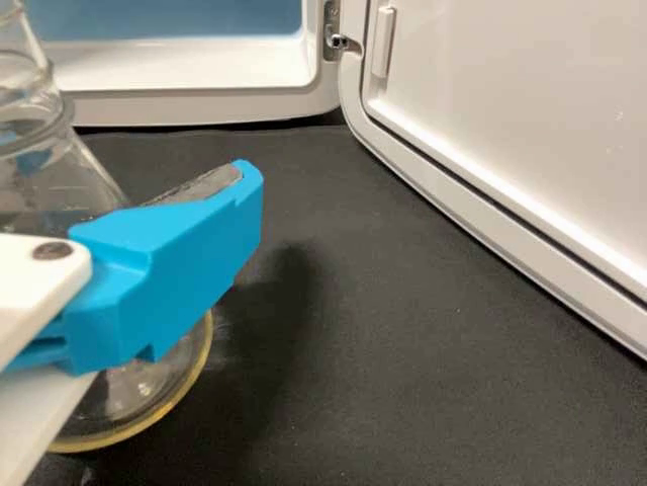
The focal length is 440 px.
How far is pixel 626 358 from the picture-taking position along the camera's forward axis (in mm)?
180

